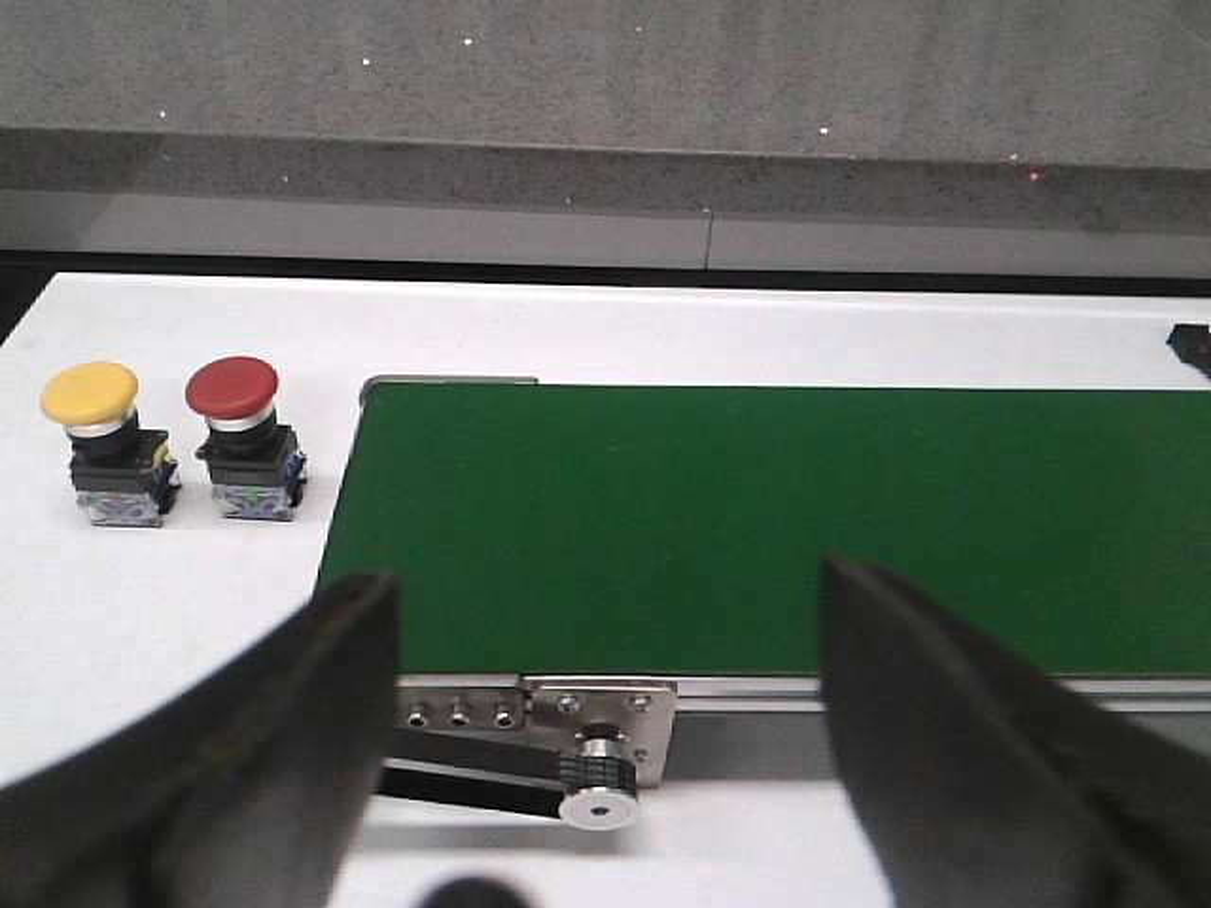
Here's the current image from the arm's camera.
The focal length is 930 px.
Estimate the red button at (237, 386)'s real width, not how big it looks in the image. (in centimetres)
3.7 centimetres
